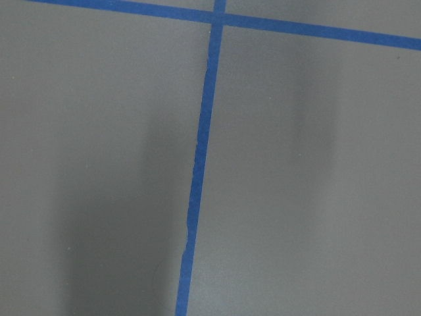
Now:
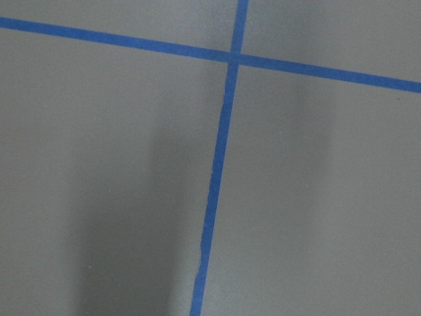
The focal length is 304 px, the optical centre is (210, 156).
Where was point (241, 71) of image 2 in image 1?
[226, 32]
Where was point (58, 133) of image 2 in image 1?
[30, 106]
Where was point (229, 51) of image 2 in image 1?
[212, 10]
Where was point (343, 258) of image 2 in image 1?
[340, 231]
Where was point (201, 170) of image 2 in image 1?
[186, 142]
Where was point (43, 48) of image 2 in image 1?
[9, 14]
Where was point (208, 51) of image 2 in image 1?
[188, 11]
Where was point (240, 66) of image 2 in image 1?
[224, 26]
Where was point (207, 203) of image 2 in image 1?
[193, 177]
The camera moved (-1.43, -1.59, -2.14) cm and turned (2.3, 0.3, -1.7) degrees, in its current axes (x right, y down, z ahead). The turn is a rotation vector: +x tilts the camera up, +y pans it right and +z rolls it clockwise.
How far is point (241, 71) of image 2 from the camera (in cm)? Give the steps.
Match in image 1: (226, 32)
Lens distortion: small
Without the rotation = (226, 32) rotated by (-2.3, -0.3, 1.7) degrees = (228, 47)
Shift in y = 47 - 71 = -24 px
Pixels from centre = 47 - 156 = -109 px
Depth = (focal length * move down - pixels from centre * move ahead) / shift = (304 * (-1.59) - (-109) * (-2.14)) / (-24) = (-483.36 - 233.26) / (-24) = -716.62 / (-24) = 29.9 cm
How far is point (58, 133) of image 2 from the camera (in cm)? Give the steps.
Match in image 1: (30, 106)
Lens distortion: small
Without the rotation = (30, 106) rotated by (-2.3, -0.3, 1.7) degrees = (30, 113)
Shift in x = 30 - 58 = -28 px
Pixels from centre = 30 - 210 = -180 px
Depth = (focal length * move right - pixels from centre * move ahead) / shift = (304 * (-1.43) - (-180) * (-2.14)) / (-28) = (-434.72 - 385.2) / (-28) = -819.92 / (-28) = 29.3 cm
